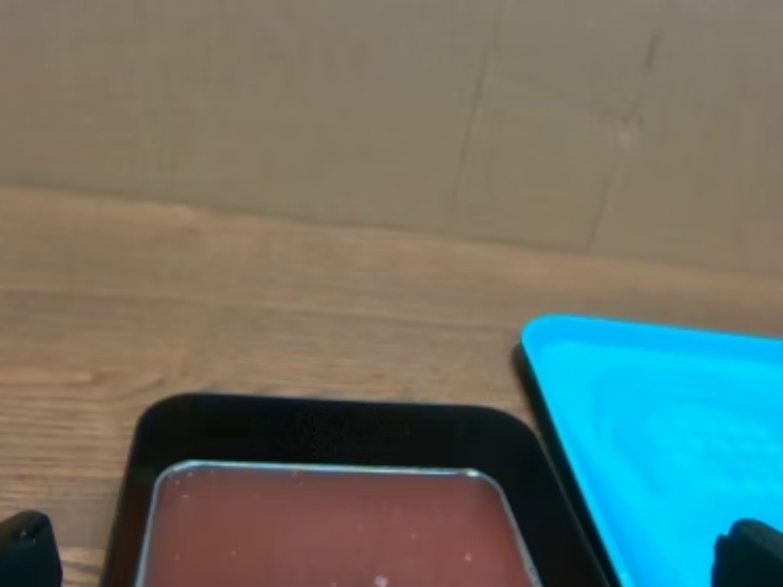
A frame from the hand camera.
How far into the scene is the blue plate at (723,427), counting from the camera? The camera is 43.3 centimetres from the blue plate at (723,427).
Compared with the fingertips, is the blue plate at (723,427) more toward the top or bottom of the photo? The blue plate at (723,427) is closer to the top edge than the fingertips.
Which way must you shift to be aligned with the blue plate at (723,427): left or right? Right, that's it.
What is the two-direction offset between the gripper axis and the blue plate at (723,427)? To center the blue plate at (723,427) on the tool axis, the gripper moves 21.4 centimetres to the right and 18.6 centimetres down.
